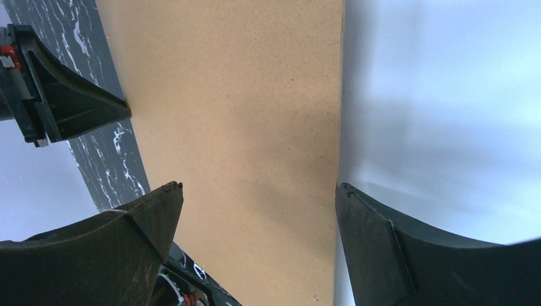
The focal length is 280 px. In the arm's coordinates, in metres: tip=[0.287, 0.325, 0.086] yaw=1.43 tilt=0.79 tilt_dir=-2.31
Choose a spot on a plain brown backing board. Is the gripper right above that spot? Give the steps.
Plain brown backing board: pixel (228, 65)
Spot straight below the gripper: (299, 160)
Offset right in the image ≈ -0.065 m
Offset up in the image ≈ 0.052 m
Image right, in the arm's axes = (cos(yaw), sin(yaw)) = (cos(1.43), sin(1.43)) = (0.140, 0.990)
Image up, in the arm's axes = (-sin(yaw), cos(yaw)) = (-0.990, 0.140)
Move = offset right × image right + offset up × image up = -0.065 × (0.140, 0.990) + 0.052 × (-0.990, 0.140) = (-0.061, -0.057) m
New position = tip + move = (0.287, 0.325) + (-0.061, -0.057) = (0.226, 0.268) m
Length of the move = √((-0.061)² + (-0.057)²) = 0.083 m
Lined up (within 0.02 m)? 0.083 ≥ 0.02, so no
